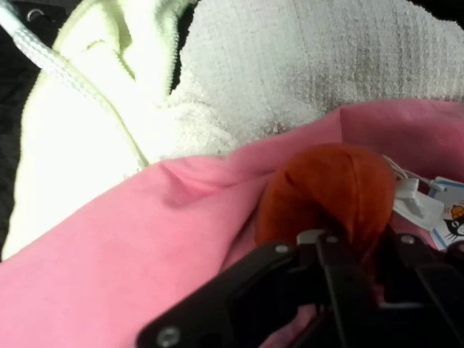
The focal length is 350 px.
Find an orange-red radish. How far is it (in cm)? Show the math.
Location: (332, 186)
Edges: (266, 186), (391, 215)
Size in pixels = √((391 - 266)² + (215 - 186)²) = 128 px
Actual size ≈ 5.7 cm
Depth = focal length · actual size / size in pixels = 350 · 5.7 / 128 = 15.6 cm
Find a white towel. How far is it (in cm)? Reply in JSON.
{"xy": [303, 67], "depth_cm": 19.4}
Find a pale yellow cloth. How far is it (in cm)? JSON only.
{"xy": [62, 140], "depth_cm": 22.0}
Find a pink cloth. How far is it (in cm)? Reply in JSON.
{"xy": [177, 227], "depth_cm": 18.5}
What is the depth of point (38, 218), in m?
0.224
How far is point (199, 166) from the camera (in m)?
0.194
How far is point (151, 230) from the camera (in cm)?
18.7
